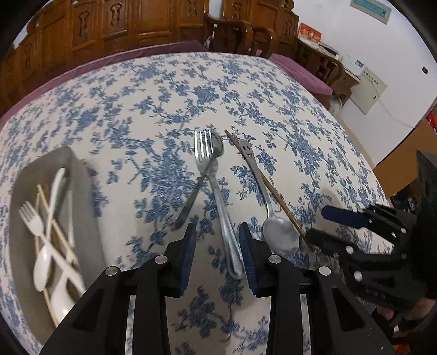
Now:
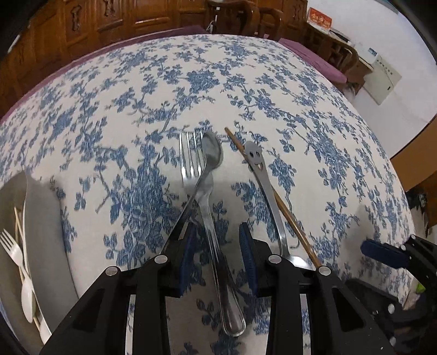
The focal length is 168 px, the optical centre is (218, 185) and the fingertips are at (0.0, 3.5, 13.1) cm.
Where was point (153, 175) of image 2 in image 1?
[174, 159]
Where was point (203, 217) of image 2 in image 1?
[212, 187]
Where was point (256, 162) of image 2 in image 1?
[248, 153]
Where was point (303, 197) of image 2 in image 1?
[283, 178]
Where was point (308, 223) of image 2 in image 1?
[287, 196]
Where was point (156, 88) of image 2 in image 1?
[170, 98]
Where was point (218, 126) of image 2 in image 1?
[219, 128]
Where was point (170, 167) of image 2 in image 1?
[186, 154]
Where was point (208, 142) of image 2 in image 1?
[214, 138]
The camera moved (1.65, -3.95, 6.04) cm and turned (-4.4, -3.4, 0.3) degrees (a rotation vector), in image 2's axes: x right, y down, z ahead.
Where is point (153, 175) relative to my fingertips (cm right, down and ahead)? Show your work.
Match in image 1: (174, 159)
Lens distortion: small
Without the rotation = (174, 159) rotated by (4.4, 3.4, -0.3) degrees = (184, 146)
Parallax in x = 184 − 153 = 31 px
Pixels from centre = 184 − 218 = -34 px
Depth = (focal length × move right − pixels from centre × move ahead) / parallax = (168 × 1.65 − (-34) × 6.04) / 31 = (277.2 − (-205.36)) / 31 = 482.56 / 31 = 15.6 cm
Right of the camera ≈ -6.3 cm
Down from the camera ≈ -1.0 cm
From the fingertips = (right, down, depth) − fingertips = (-6.3, -1.0, 15.6) − (0.0, 3.5, 13.1) = (-6.3, -4.5, 2.5) cm
Would closing now pinch that exact spot? no
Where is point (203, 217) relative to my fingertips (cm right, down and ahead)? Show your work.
Match in image 1: (212, 187)
Lens distortion: small
Without the rotation = (212, 187) rotated by (4.4, 3.4, -0.3) degrees = (222, 174)
Parallax in y = 174 − 217 = -43 px
Pixels from centre = 174 − 185 = -11 px
Depth = (focal length × move down − pixels from centre × move ahead) / parallax = (168 × (-3.95) − (-11) × 6.04) / (-43) = (-663.6 − (-66.44)) / (-43) = -597.16 / (-43) = 13.9 cm
Right of the camera = (x − centre x) × depth / focal length = (203 − 218) × 13.9 / 168 = -1.2 cm
Down from the camera = (y − centre y) × depth / focal length = (217 − 185) × 13.9 / 168 = 2.6 cm
From the fingertips = (right, down, depth) − fingertips = (-1.2, 2.6, 13.9) − (0.0, 3.5, 13.1) = (-1.2, -0.9, 0.8) cm
Would closing now pinch that exact spot? maybe
